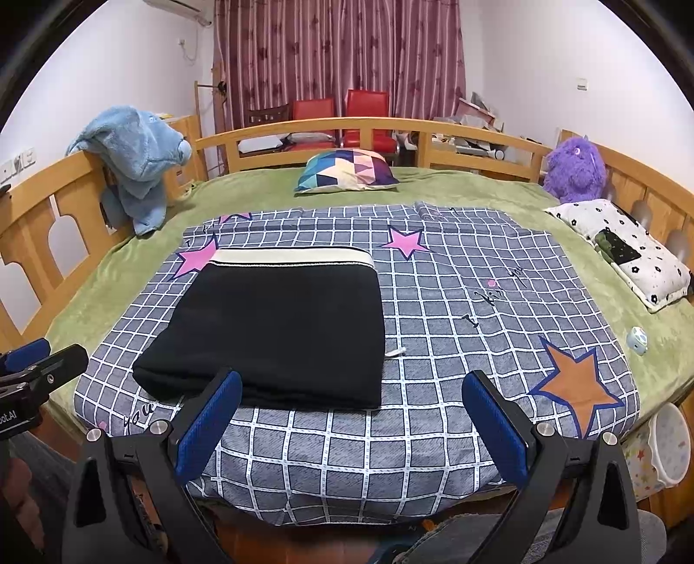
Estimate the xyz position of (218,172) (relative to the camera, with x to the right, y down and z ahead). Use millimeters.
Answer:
(-1357, -1250, 2262)

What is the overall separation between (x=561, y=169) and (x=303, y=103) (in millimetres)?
2082

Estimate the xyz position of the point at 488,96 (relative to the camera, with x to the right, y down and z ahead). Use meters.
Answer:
(1.280, -1.861, 1.749)

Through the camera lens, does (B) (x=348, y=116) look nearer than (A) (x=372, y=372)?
No

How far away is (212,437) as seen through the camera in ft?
0.259

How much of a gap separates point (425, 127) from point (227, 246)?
100.5 cm

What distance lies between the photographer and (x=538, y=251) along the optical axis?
1.798ft

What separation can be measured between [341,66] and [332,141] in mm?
856

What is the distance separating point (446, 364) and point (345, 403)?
14.8 cm

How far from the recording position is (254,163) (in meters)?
1.142

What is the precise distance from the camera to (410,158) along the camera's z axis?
72.56 inches

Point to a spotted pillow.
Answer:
(625, 255)

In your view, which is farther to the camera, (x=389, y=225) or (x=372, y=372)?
(x=389, y=225)

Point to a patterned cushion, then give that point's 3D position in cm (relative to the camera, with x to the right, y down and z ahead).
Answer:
[347,168], at (-1.7, -45.8, 89.7)

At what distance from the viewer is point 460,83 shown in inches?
71.83

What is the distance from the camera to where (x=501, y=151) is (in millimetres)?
1802

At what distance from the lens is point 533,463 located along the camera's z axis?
2.17 inches

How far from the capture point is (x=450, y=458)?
23.5cm

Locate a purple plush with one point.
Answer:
(573, 168)

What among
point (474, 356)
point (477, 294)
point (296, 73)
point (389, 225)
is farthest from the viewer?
point (296, 73)
